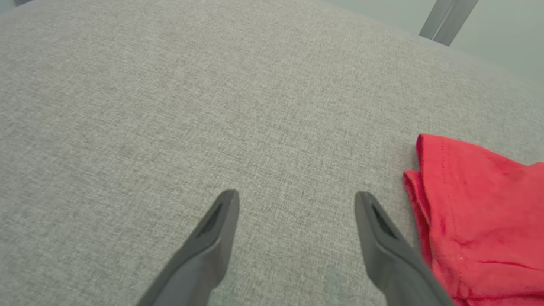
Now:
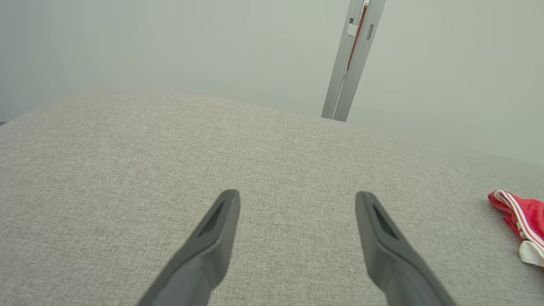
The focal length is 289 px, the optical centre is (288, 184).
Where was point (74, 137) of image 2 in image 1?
[116, 17]
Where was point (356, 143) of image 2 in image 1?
[484, 82]
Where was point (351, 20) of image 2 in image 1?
out of view
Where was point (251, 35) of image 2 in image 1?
out of view
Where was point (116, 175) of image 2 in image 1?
[159, 74]
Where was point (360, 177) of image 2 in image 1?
[492, 133]
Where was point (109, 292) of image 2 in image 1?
[126, 244]
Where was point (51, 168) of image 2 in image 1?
[81, 53]
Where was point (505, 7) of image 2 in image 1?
out of view
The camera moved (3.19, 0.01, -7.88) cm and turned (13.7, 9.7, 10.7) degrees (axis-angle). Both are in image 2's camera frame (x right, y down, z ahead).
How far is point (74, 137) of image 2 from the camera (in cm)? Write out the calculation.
Match in image 1: (116, 17)
Lens distortion: too large to triangulate
Depth ~ 30.5 cm
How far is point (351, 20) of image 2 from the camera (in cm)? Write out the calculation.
Match in image 1: out of view, so can't triangulate
Depth ~ 68.7 cm
